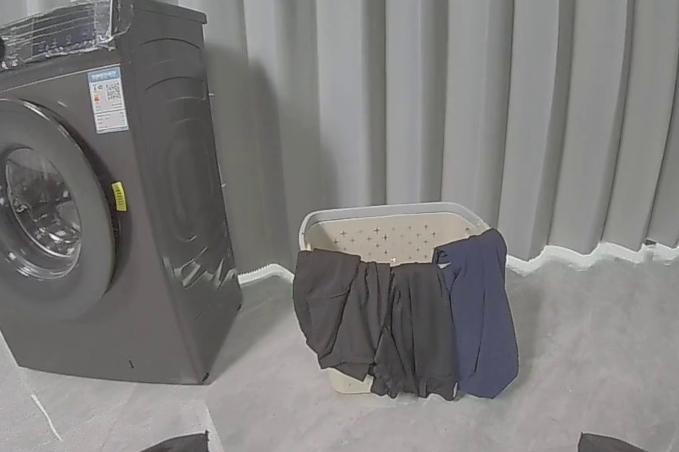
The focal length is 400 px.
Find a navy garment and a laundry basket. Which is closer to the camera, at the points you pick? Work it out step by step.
Navy garment: at (473, 264), depth ≈ 73.0 cm
Laundry basket: at (391, 236), depth ≈ 98.2 cm
Compare the depths: 73.0 < 98.2
Answer: navy garment
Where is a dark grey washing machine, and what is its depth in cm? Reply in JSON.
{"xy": [73, 129], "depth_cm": 60.8}
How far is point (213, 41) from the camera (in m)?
1.019
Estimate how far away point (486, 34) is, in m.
1.072
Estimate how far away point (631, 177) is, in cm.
131.1
